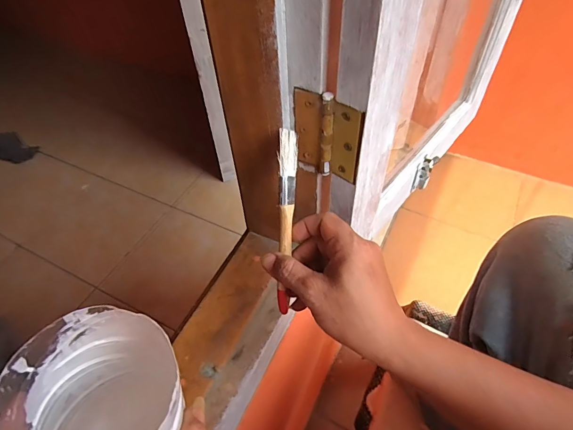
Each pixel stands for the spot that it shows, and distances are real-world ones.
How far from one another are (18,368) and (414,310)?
713 millimetres

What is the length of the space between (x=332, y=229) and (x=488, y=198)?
4.497 feet

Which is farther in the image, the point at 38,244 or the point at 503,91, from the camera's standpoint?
the point at 503,91

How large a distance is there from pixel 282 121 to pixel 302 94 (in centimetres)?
3.0

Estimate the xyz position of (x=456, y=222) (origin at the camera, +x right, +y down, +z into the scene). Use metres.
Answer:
(0.641, 0.028, 1.422)

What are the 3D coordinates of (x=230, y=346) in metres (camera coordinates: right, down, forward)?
(-0.060, 0.142, 0.408)

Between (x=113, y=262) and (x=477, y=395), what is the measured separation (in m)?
1.316

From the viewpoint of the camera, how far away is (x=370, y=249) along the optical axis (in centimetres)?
29.4

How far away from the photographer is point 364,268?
0.927ft

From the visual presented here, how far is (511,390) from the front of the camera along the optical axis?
0.261 metres

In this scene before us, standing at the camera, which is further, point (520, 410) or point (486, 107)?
point (486, 107)

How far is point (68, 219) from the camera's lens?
148.1cm

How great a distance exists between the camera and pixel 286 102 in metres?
0.321

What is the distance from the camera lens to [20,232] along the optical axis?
4.791ft

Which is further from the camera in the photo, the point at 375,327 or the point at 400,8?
the point at 375,327

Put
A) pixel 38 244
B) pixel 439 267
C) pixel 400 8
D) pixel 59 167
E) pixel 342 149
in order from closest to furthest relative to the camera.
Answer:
pixel 400 8, pixel 342 149, pixel 439 267, pixel 38 244, pixel 59 167

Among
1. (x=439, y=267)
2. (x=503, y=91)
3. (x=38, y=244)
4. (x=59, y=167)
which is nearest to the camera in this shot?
(x=439, y=267)

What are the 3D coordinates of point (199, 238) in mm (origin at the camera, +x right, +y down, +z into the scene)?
(-322, 86, 1386)

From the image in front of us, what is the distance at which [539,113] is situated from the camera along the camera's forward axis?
150.4cm

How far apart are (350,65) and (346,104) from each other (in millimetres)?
33

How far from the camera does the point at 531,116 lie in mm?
1530

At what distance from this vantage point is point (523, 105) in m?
1.528

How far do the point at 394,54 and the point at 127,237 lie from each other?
133.8cm
